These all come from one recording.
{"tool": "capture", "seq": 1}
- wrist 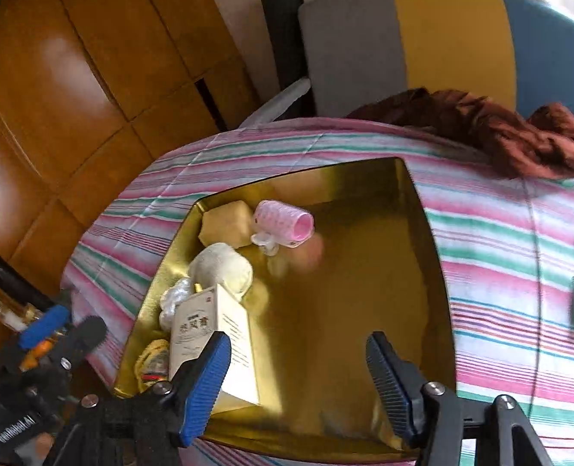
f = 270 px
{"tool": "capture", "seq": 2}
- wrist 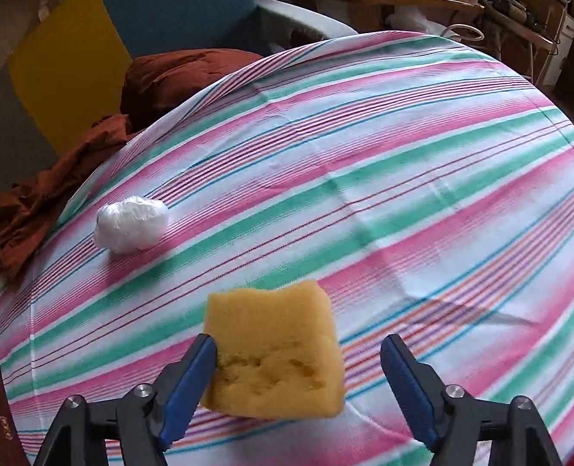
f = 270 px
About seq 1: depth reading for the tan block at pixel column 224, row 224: 31.0cm.
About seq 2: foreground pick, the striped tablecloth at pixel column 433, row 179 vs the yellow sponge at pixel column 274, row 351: The yellow sponge.
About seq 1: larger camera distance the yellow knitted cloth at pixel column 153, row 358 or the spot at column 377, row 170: The spot at column 377, row 170.
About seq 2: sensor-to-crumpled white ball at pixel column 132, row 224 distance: 16.3cm.
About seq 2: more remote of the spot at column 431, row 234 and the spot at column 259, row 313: The spot at column 431, row 234.
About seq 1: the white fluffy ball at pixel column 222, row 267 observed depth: 24.6cm.
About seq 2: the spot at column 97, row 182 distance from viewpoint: 24.0cm.
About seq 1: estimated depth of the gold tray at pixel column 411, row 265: 22.2cm.
